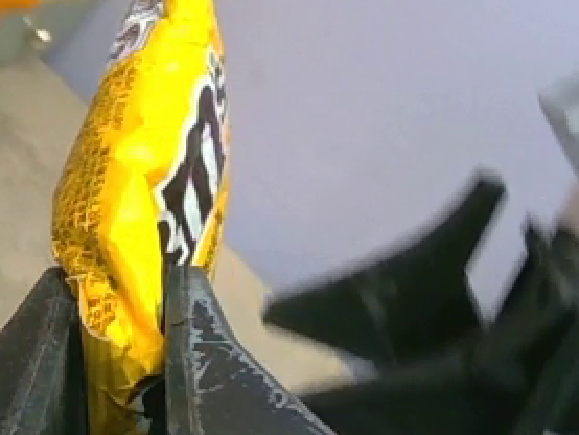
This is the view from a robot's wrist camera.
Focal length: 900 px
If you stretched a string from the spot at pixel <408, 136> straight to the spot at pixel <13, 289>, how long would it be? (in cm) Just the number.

37.4

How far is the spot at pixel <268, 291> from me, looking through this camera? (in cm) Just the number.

84.6

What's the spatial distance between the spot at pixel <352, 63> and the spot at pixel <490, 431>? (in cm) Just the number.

52.2

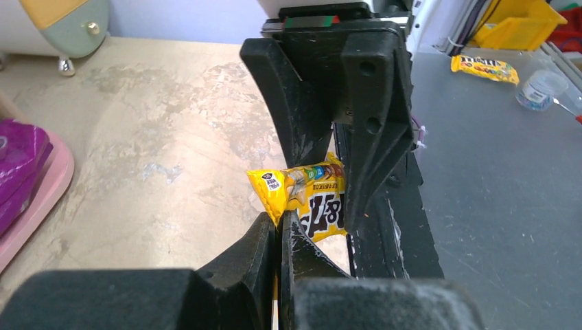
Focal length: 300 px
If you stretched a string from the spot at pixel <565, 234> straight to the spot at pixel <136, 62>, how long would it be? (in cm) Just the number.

77.9

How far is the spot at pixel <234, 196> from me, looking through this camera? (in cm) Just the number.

41.5

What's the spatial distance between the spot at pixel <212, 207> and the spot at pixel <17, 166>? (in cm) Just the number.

21.5

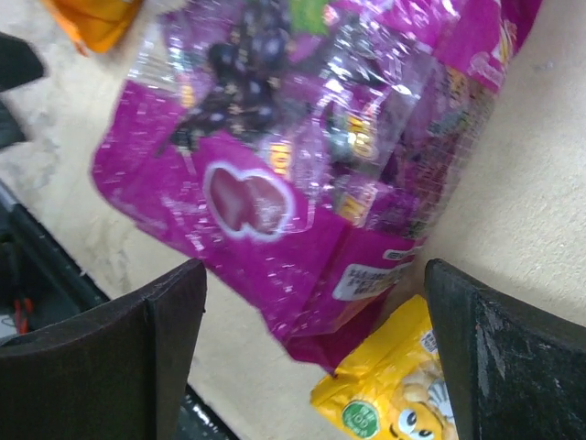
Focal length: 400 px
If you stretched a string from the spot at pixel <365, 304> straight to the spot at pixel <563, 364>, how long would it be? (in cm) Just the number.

8.1

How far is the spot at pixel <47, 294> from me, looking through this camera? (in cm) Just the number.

31.9

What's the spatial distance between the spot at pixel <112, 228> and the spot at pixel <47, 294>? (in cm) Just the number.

9.1

